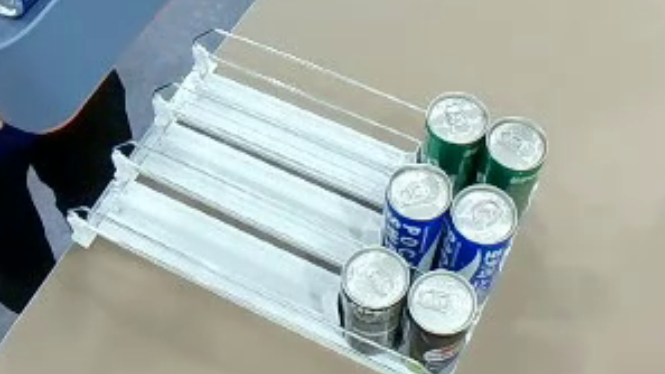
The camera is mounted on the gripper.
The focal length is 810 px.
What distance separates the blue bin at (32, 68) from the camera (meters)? 0.494 m.
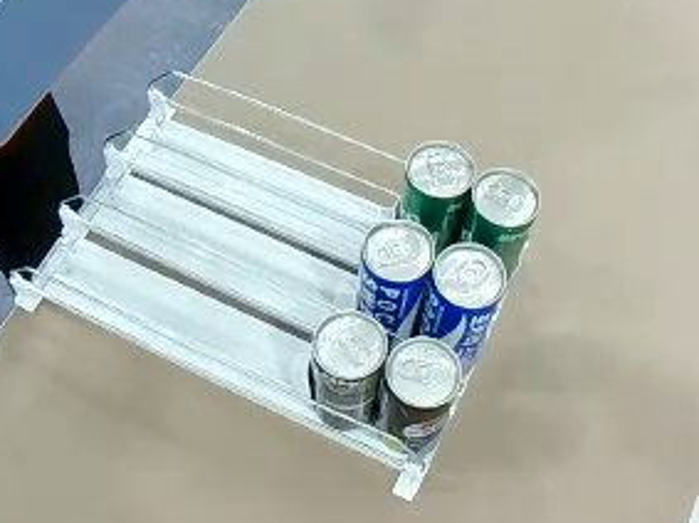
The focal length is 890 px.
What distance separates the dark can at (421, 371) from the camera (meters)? 0.592 m.
